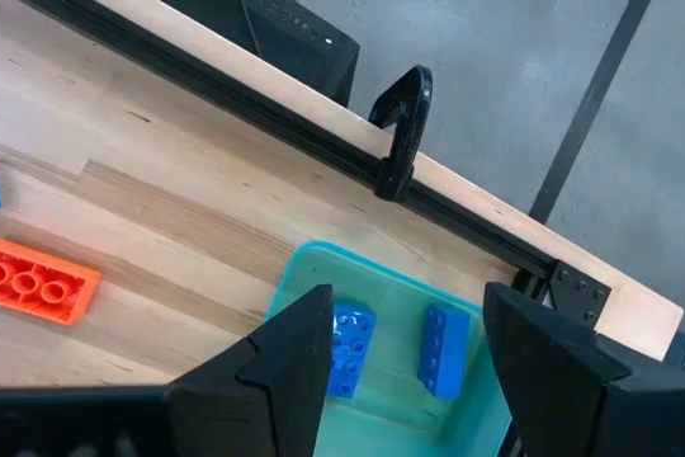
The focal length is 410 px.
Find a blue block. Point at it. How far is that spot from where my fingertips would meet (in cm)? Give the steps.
Where the fingertips would meet: at (414, 300), depth ≈ 10.9 cm
Blue block: at (444, 344), depth ≈ 31.2 cm
Ahead = object depth − fingertip depth = 31.2 − 10.9 = 20.3 cm
Right of the fingertips ≈ 4.3 cm
Down from the fingertips ≈ 6.8 cm
Straight-line distance = √(ahead² + right² + down²) = √(20.3² + 4.3² + 6.8²) = 21.8 cm
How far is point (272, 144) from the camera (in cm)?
30.4
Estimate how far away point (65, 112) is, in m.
0.269
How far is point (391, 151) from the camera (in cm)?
30.2
